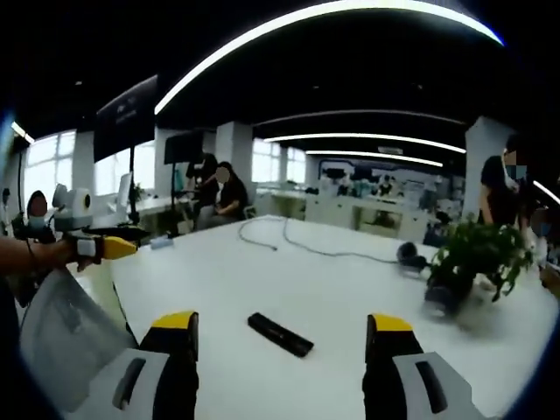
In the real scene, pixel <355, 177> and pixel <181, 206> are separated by 494.7 centimeters, point to point.
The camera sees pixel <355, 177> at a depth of 526.3 centimeters.
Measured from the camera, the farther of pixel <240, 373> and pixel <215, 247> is pixel <215, 247>.
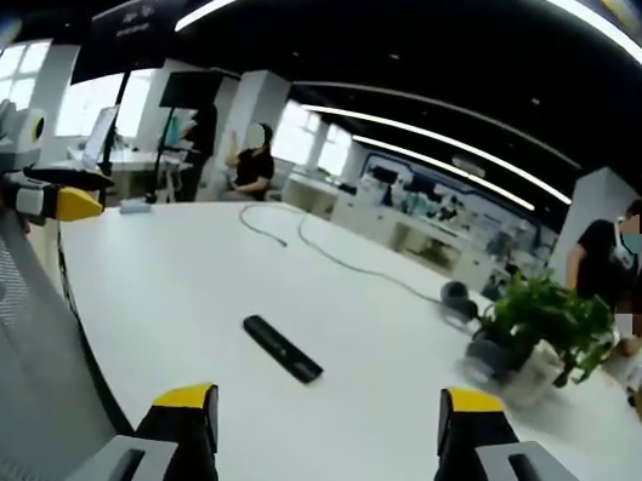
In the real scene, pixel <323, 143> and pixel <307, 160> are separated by 60.2 centimeters, point to point.
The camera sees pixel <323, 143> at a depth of 556.7 centimeters.
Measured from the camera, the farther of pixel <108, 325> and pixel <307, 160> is pixel <307, 160>.
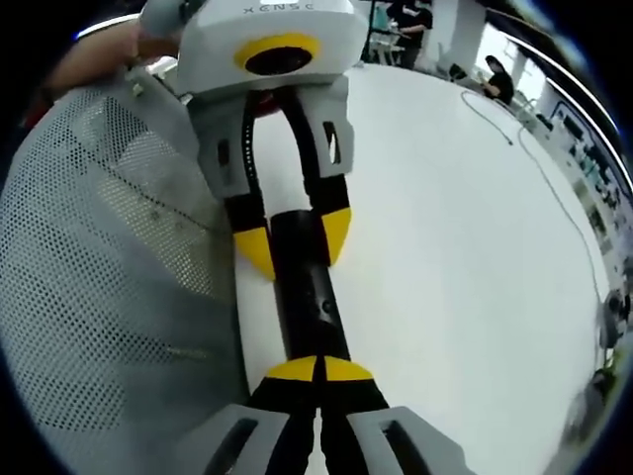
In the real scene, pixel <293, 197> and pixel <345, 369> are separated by 15.8 centimeters, point to point.
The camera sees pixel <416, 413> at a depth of 11.3 centimeters.
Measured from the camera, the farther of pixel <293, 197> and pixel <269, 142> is pixel <269, 142>.
